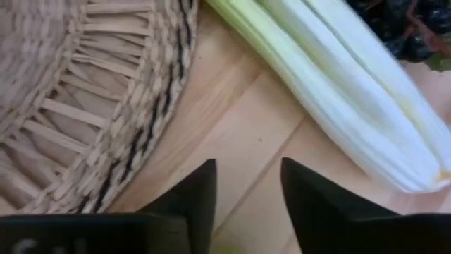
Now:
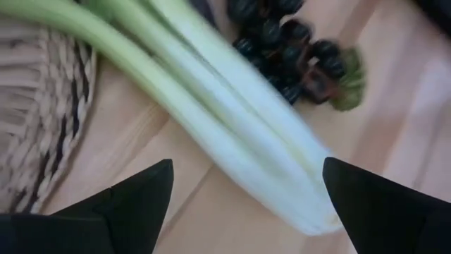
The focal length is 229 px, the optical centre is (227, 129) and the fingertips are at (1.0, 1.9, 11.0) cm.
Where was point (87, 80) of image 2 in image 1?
[190, 29]
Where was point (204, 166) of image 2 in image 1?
[295, 118]
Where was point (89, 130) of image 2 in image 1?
[191, 76]
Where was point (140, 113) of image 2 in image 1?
[237, 62]
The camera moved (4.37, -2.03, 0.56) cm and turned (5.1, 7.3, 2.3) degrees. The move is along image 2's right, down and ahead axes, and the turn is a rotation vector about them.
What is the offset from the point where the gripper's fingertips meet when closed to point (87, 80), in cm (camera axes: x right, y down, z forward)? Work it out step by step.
In image 1: (190, 29)
Lens distortion: small
With the camera's turn undone = (190, 29) rotated by (-5.1, -7.3, -2.3) degrees = (157, 52)
Shift in x = 157 - 87 = 70 px
Pixels from centre = 157 - 227 = -70 px
Depth = (focal length * move right - pixels from centre * move ahead) / shift = (229 * 4.37 - (-70) * 0.56) / 70 = (1000.73 - (-39.2)) / 70 = 1039.93 / 70 = 14.9 cm
Right of the camera = (x - centre x) * depth / focal length = (87 - 227) * 14.9 / 229 = -9.1 cm
Down from the camera = (y - centre y) * depth / focal length = (80 - 129) * 14.9 / 229 = -3.2 cm
From the fingertips = (right, down, depth) - fingertips = (-9.1, -3.2, 14.9) - (1.0, 1.9, 11.0) = (-10.1, -5.1, 3.9) cm
Would the fingertips close on that exact spot? no
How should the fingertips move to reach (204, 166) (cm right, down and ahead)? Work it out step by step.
In image 1: (295, 118)
Lens distortion: small
With the camera's turn undone = (295, 118) rotated by (-5.1, -7.3, -2.3) degrees = (264, 136)
Shift in x = 264 - 204 = 60 px
Pixels from centre = 264 - 227 = 37 px
Depth = (focal length * move right - pixels from centre * move ahead) / shift = (229 * 4.37 - 37 * 0.56) / 60 = (1000.73 - 20.72) / 60 = 980.01 / 60 = 16.3 cm
Right of the camera = (x - centre x) * depth / focal length = (204 - 227) * 16.3 / 229 = -1.6 cm
Down from the camera = (y - centre y) * depth / focal length = (166 - 129) * 16.3 / 229 = 2.6 cm
From the fingertips = (right, down, depth) - fingertips = (-1.6, 2.6, 16.3) - (1.0, 1.9, 11.0) = (-2.6, 0.7, 5.3) cm
Would the fingertips close on that exact spot? no
